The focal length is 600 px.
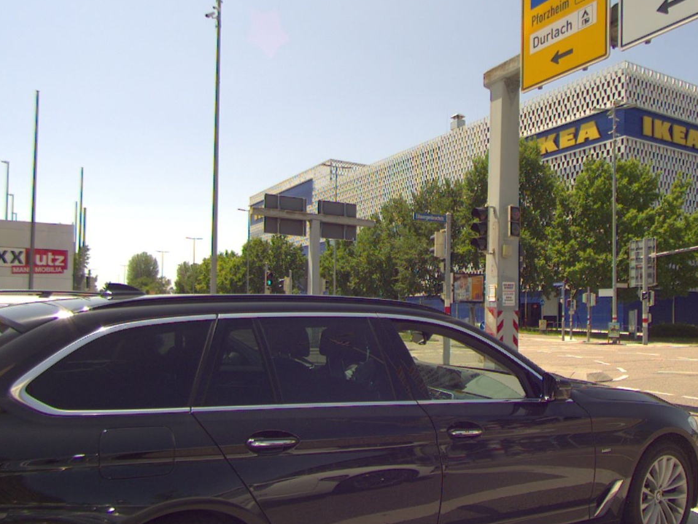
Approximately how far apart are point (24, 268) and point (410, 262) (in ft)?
151

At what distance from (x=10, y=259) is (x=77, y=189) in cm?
1259

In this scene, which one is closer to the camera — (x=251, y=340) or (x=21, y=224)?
(x=251, y=340)

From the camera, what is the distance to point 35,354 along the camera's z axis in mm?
2177

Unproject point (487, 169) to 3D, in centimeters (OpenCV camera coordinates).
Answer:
(263, -169, 1164)

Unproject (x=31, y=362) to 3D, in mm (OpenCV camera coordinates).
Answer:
(-1155, 351, 2190)

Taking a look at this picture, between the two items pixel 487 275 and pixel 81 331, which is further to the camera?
pixel 487 275

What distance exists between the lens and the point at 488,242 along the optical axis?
450 inches

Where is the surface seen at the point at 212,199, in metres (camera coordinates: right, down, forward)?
(-5.25, -2.28, 23.50)

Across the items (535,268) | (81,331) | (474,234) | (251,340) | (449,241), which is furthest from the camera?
(449,241)

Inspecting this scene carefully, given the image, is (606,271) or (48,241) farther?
(606,271)

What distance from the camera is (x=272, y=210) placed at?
27.6 m

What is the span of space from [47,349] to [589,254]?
52.4m

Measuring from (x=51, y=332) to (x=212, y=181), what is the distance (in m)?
21.9

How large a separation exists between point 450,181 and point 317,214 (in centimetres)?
5114

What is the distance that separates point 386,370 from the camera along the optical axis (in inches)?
169

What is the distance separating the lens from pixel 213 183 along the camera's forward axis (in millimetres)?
23508

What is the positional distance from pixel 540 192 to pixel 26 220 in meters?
46.9

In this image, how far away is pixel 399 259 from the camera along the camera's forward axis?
7427 centimetres

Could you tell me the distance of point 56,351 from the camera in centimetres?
222

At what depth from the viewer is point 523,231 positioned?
57.3 meters

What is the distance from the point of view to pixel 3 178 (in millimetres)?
56340

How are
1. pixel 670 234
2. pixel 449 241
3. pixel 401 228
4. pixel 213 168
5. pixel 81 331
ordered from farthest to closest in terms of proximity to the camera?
pixel 401 228 > pixel 449 241 > pixel 670 234 > pixel 213 168 > pixel 81 331
